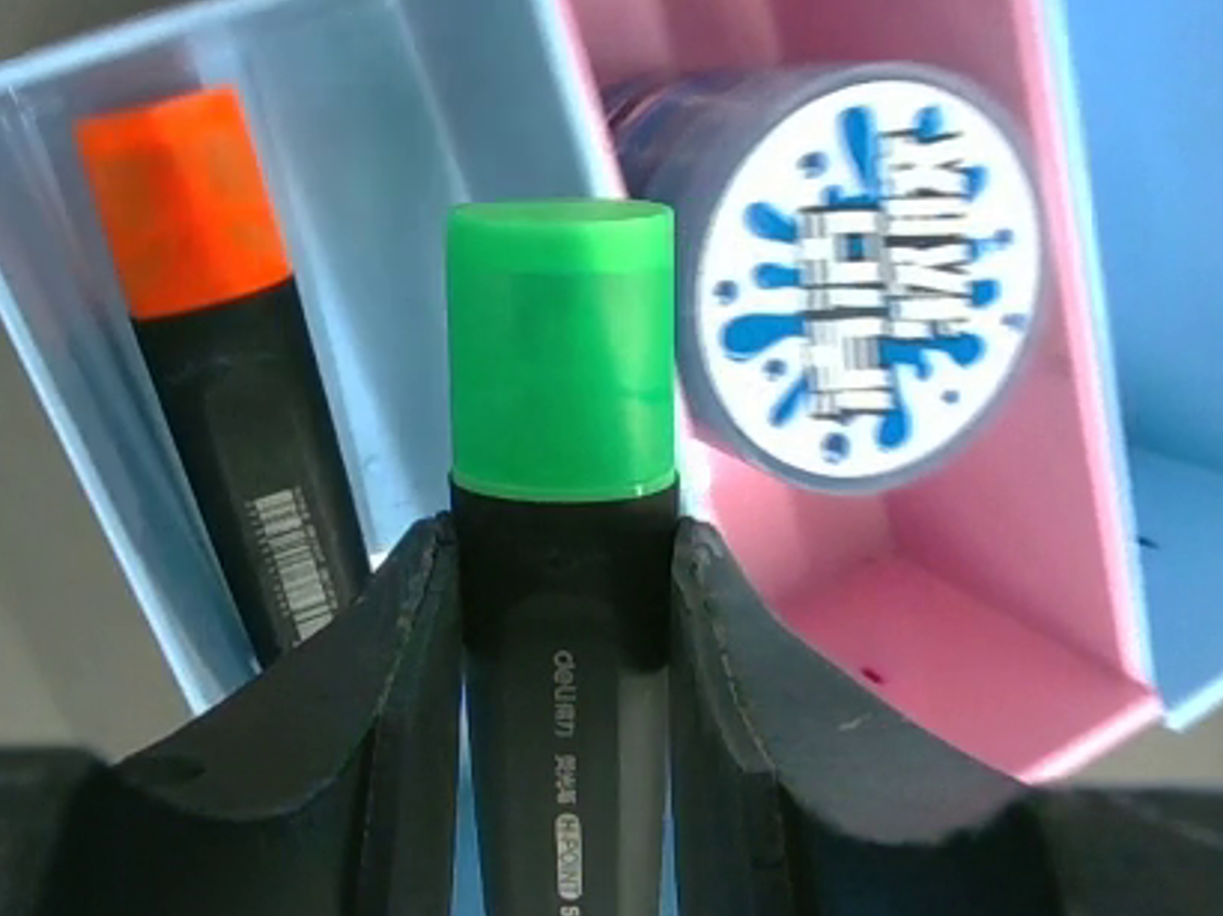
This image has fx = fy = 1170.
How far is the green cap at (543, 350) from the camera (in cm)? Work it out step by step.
True size ≈ 2.4 cm
Edge pixels: (452, 352), (672, 349)
Size in pixels = √((672 - 452)² + (352 - 349)²) = 220 px
Depth = focal length × true size / size in pixels = 1170 × 2.4 / 220 = 12.8 cm
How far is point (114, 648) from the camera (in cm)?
21.4
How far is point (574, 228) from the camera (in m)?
0.119
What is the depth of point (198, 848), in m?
0.045
